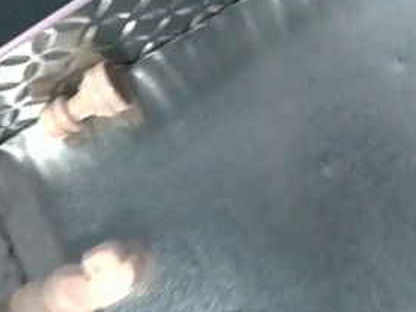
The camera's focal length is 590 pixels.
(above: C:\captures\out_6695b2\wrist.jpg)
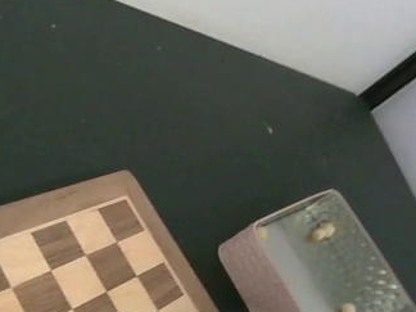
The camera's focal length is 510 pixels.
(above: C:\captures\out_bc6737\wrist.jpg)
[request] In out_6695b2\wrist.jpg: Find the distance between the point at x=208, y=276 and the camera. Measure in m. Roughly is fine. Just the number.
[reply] 0.17
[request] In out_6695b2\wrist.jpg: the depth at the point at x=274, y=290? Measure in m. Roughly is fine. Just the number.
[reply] 0.17
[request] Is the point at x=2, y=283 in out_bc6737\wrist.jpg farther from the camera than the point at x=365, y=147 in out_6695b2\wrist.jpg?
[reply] yes
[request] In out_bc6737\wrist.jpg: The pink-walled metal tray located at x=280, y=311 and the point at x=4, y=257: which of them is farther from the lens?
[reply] pink-walled metal tray located at x=280, y=311
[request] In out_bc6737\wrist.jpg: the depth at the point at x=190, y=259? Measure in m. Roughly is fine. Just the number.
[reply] 0.44
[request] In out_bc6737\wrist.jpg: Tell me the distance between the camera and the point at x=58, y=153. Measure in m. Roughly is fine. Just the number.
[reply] 0.42
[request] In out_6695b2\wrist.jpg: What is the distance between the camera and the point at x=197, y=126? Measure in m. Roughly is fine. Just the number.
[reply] 0.18
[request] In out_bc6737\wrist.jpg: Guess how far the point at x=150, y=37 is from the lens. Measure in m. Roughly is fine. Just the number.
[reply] 0.61
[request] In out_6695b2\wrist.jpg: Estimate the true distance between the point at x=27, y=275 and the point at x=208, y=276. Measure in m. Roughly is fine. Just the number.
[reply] 0.06
